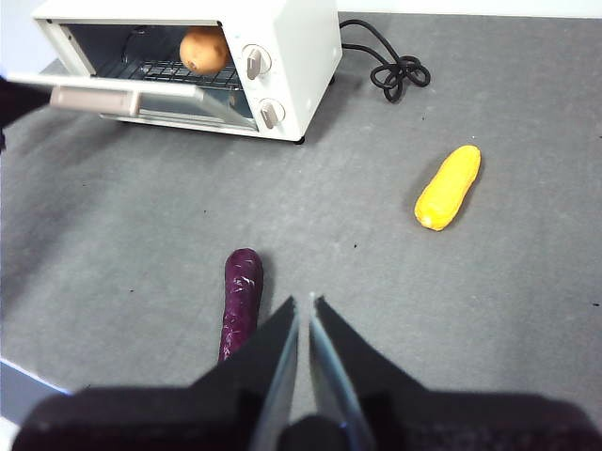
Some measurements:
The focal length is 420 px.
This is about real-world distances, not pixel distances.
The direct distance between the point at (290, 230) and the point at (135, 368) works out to 232 mm.
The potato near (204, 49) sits 529 mm from the camera.
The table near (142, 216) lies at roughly 589 mm from the camera.
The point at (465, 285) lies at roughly 453 mm from the camera.
